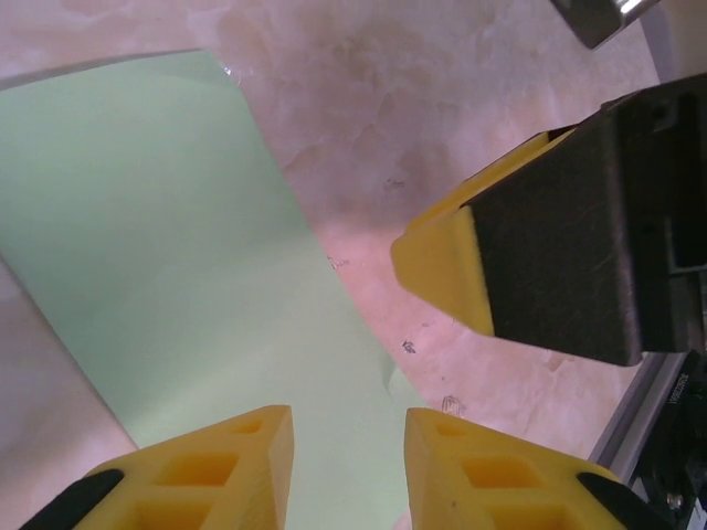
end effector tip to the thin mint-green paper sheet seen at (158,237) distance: 95 millimeters
